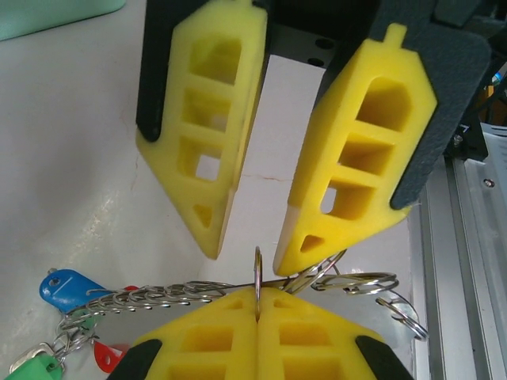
Estimate the distance from the fingertips to the mint-green case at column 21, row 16. Round it.
Answer: 39 centimeters
The distance from the gripper fingertips to the blue key is what? Round it.
Answer: 13 centimeters
